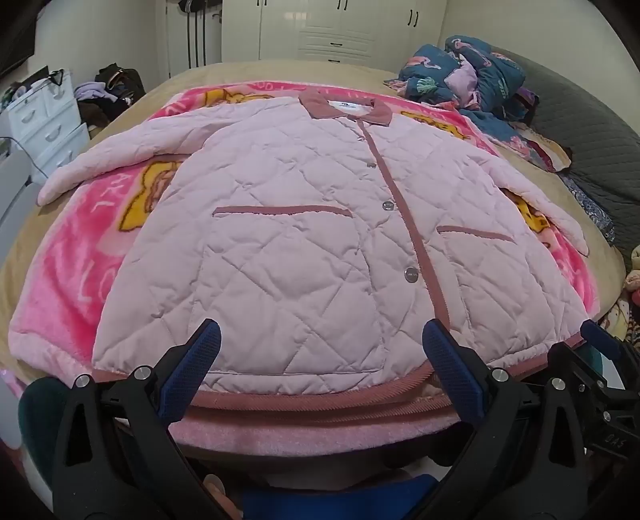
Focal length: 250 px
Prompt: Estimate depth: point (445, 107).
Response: About 0.798 metres.

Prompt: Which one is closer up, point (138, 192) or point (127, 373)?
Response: Point (127, 373).

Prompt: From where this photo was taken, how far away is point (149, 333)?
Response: About 0.149 metres.

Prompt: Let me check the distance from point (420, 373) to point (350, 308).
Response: About 0.078 metres.

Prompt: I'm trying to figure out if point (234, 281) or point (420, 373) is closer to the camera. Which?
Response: Point (420, 373).

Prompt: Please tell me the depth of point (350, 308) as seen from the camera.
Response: About 0.190 metres.

